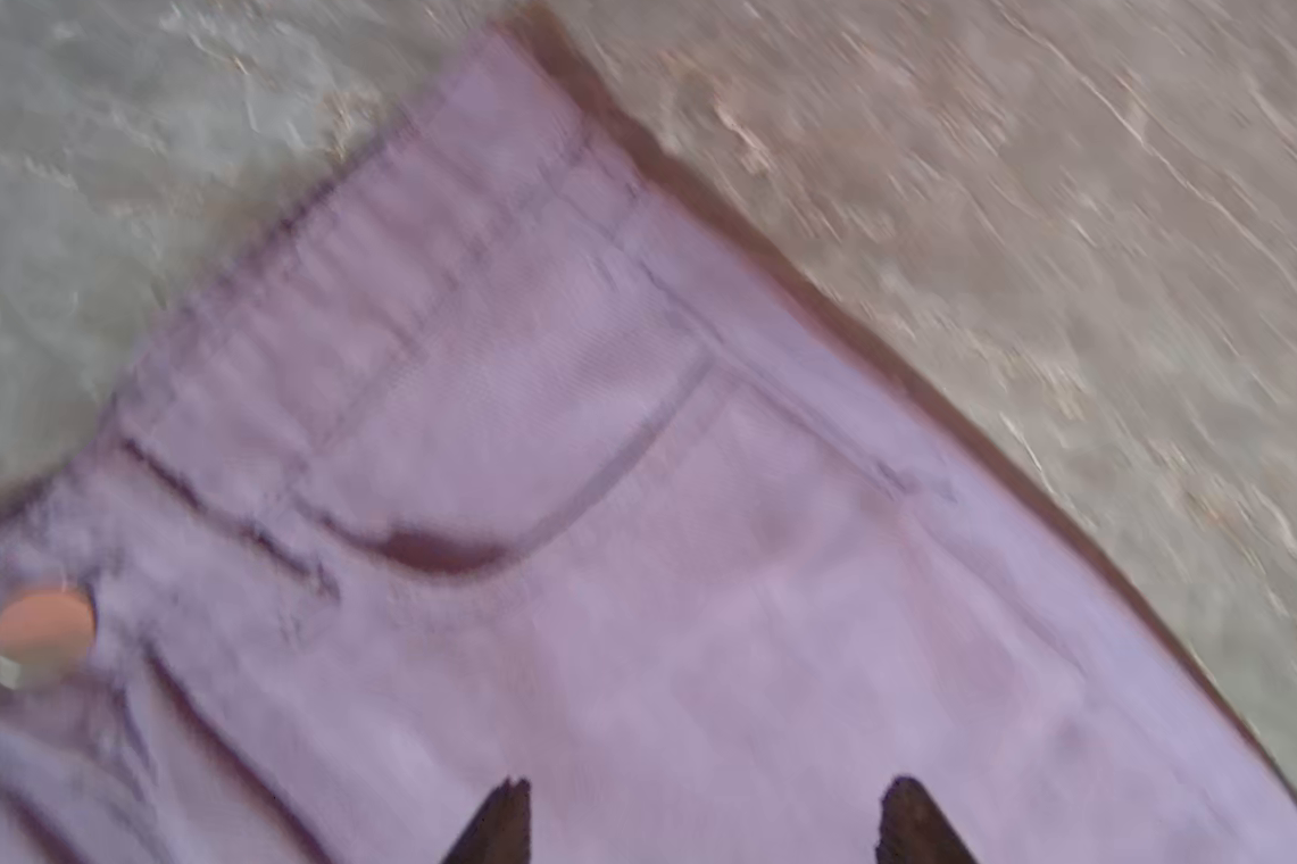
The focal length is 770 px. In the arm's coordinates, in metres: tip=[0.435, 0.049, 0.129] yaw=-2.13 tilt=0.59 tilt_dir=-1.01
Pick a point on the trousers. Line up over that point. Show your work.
Trousers: pixel (684, 609)
Spot straight below the gripper: (589, 612)
Offset right in the image ≈ 0.027 m
Offset up in the image ≈ -0.001 m
Image right, in the arm's axes = (cos(yaw), sin(yaw)) = (cos(-2.13), sin(-2.13)) = (-0.531, -0.848)
Image up, in the arm's axes = (-sin(yaw), cos(yaw)) = (0.848, -0.531)
Move = offset right × image right + offset up × image up = 0.027 × (-0.531, -0.848) + (-0.001) × (0.848, -0.531) = (-0.015, -0.022) m
New position = tip + move = (0.435, 0.049) + (-0.015, -0.022) = (0.420, 0.027) m
Length of the move = √((-0.015)² + (-0.022)²) = 0.027 m
Lined up before the move (within 0.02 m)? 0.027 ≥ 0.02, so no
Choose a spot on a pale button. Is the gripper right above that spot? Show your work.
Pale button: pixel (39, 633)
Spot straight below the gripper: (589, 612)
Offset right in the image ≈ -0.125 m
Offset up in the image ≈ 0.003 m
Image right, in the arm's axes = (cos(yaw), sin(yaw)) = (cos(-2.13), sin(-2.13)) = (-0.531, -0.848)
Image up, in the arm's axes = (-sin(yaw), cos(yaw)) = (0.848, -0.531)
Move = offset right × image right + offset up × image up = -0.125 × (-0.531, -0.848) + 0.003 × (0.848, -0.531) = (0.069, 0.104) m
New position = tip + move = (0.435, 0.049) + (0.069, 0.104) = (0.504, 0.153) m
Length of the move = √(0.069² + 0.104²) = 0.125 m
Lined up (within 0.02 m)? 0.125 ≥ 0.02, so no
